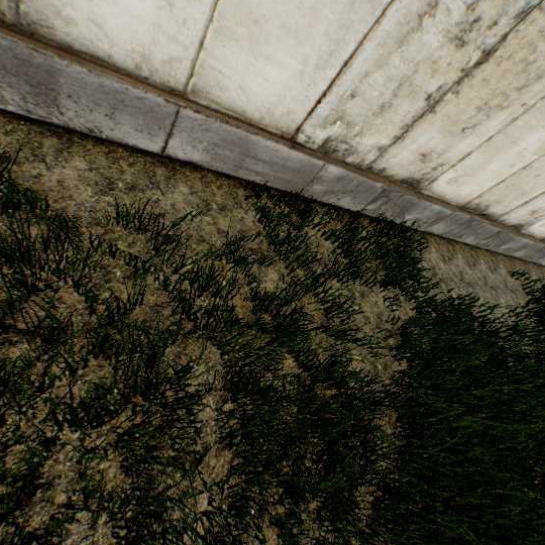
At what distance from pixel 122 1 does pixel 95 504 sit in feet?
11.2

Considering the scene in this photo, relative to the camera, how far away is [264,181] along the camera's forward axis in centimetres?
409

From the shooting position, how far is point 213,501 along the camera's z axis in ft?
7.66

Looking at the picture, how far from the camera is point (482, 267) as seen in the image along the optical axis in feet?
23.7

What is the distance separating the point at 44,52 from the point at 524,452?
694 centimetres

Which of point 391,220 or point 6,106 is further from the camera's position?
point 391,220

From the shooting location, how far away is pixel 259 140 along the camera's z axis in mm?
3501

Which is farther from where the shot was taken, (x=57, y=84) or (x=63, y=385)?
(x=57, y=84)

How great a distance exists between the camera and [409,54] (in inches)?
118

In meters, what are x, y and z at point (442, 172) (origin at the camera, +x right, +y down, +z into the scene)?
(2.47, -1.44, 4.64)

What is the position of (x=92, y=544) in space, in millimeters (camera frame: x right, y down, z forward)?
(-1051, 1590, 1809)

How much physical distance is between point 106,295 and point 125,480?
1.37 m

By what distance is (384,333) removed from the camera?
4.31 meters

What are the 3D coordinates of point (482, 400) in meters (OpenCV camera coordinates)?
(2.78, 1.71, 4.16)

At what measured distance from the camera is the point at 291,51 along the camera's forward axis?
109 inches

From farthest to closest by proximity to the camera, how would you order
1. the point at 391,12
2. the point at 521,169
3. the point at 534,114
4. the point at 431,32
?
the point at 521,169
the point at 534,114
the point at 431,32
the point at 391,12

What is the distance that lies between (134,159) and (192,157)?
613 mm

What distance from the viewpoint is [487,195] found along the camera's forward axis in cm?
541

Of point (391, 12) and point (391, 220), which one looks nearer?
point (391, 12)

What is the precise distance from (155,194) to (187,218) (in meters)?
0.41

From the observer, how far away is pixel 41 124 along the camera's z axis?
120 inches

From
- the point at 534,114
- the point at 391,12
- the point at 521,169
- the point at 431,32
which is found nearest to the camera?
the point at 391,12

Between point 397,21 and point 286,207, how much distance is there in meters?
2.27
